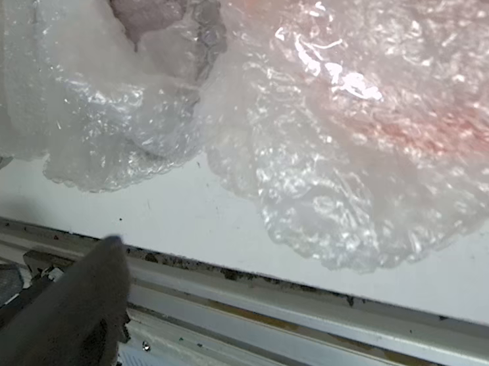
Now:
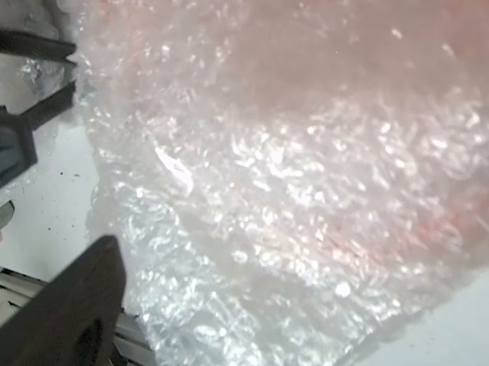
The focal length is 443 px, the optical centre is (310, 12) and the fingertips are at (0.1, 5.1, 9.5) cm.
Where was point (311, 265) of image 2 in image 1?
[428, 143]
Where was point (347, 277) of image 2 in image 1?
[463, 159]
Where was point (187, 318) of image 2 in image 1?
[303, 191]
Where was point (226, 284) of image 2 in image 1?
[347, 160]
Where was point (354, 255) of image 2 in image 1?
[479, 134]
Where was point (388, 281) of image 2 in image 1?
out of view
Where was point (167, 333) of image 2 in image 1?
[282, 205]
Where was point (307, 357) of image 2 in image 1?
[416, 230]
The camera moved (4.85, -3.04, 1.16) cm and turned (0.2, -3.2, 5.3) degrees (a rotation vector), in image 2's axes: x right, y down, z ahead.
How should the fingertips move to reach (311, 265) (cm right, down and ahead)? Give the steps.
In image 1: (428, 143)
Lens distortion: small
Without the rotation = (428, 143) rotated by (-0.2, 3.2, -5.3) degrees = (467, 134)
Disparity in x = 467 - 311 = 156 px
Pixels from centre = 467 - 310 = 157 px
Depth = (focal length × move right - pixels from centre × move ahead) / disparity = (443 × 4.85 - 157 × 1.16) / 156 = (2148.55 - 182.12) / 156 = 1966.43 / 156 = 12.6 cm
Right of the camera ≈ 0.0 cm
Down from the camera ≈ 6.7 cm
Offset = (right, down, depth) - fingertips = (0.0, 6.7, 12.6) - (0.1, 5.1, 9.5) = (-0.1, 1.6, 3.1) cm
Between the fingers? no
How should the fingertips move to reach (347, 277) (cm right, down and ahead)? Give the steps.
In image 1: (463, 159)
Lens distortion: small
Without the rotation = (463, 159) rotated by (-0.2, 3.2, -5.3) degrees = (505, 148)
Disparity in x = 505 - 347 = 158 px
Pixels from centre = 505 - 310 = 195 px
Depth = (focal length × move right - pixels from centre × move ahead) / disparity = (443 × 4.85 - 195 × 1.16) / 158 = (2148.55 - 226.2) / 158 = 1922.35 / 158 = 12.2 cm
Right of the camera ≈ 1.0 cm
Down from the camera ≈ 6.8 cm
Offset = (right, down, depth) - fingertips = (1.0, 6.8, 12.2) - (0.1, 5.1, 9.5) = (0.9, 1.7, 2.7) cm
Between the fingers? no
